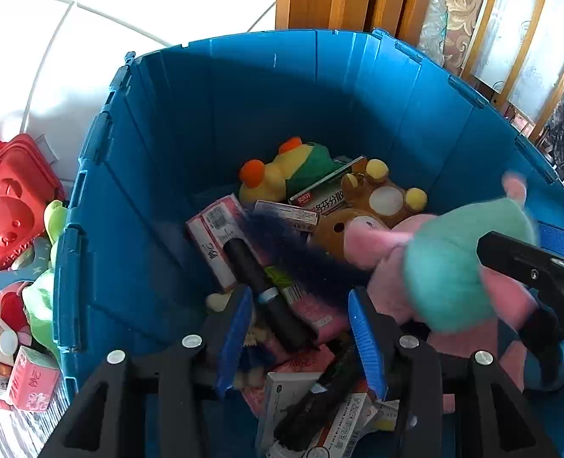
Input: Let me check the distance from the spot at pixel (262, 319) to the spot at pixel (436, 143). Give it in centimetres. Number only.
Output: 30.7
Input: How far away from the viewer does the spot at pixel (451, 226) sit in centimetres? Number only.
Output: 13.4
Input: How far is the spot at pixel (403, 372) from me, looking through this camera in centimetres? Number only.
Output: 6.5
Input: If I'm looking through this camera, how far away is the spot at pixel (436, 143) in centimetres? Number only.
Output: 29.0
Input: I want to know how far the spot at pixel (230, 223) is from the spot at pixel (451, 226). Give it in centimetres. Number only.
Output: 26.1
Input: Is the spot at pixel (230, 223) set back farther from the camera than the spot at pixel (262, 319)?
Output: yes
